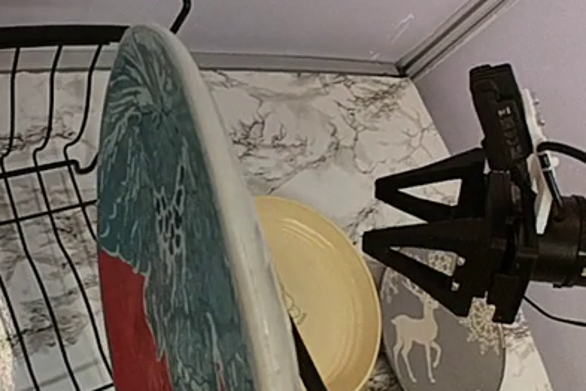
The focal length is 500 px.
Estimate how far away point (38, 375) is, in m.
0.303
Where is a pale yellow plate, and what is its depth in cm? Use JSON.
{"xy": [331, 297], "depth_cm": 47.1}
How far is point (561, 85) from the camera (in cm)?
62.0
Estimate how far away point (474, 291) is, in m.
0.277
